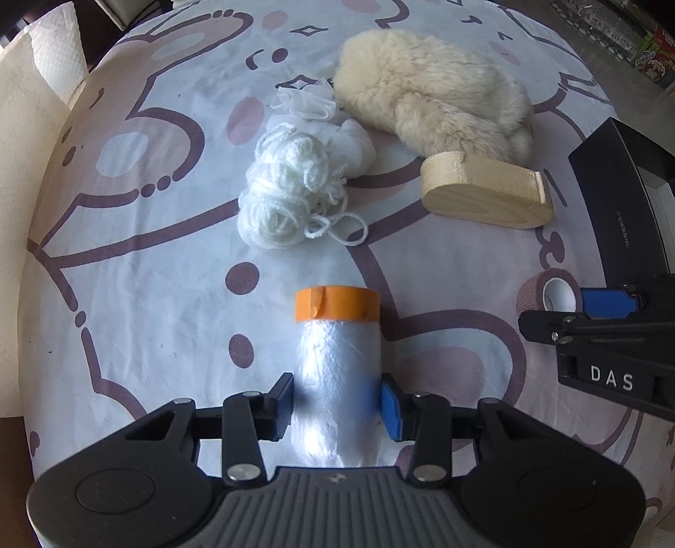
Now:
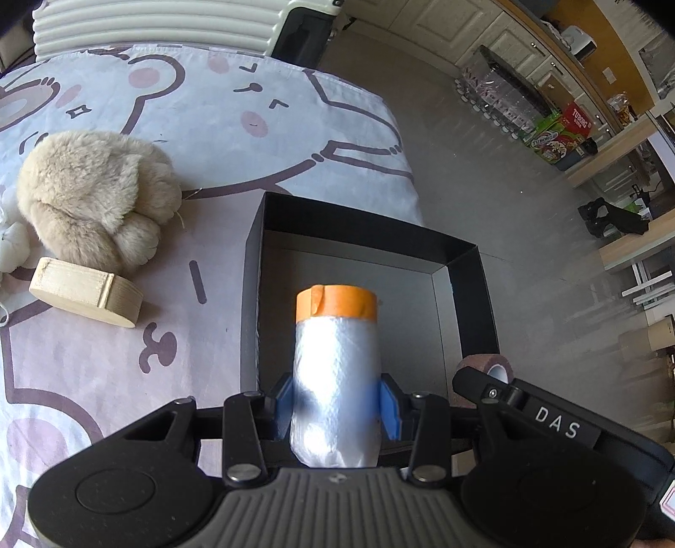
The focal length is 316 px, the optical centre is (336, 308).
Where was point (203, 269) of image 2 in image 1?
[554, 176]
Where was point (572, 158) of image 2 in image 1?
[670, 76]
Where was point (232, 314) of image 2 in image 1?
[584, 215]
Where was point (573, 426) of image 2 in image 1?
on the gripper
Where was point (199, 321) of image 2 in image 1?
[569, 222]
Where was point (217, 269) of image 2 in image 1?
[562, 177]
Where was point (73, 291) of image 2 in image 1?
[511, 186]
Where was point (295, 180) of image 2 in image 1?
[564, 105]
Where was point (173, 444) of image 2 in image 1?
on the gripper
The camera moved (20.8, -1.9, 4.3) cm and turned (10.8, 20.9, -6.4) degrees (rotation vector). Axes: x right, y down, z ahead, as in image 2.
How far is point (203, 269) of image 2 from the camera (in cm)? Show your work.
In image 1: (554, 176)
Lens distortion: too large to triangulate
Depth by eye ≈ 22.9 cm
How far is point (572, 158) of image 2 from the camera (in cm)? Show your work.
In image 1: (670, 76)
Lens distortion: too large to triangulate
Depth by eye ≈ 119.1 cm
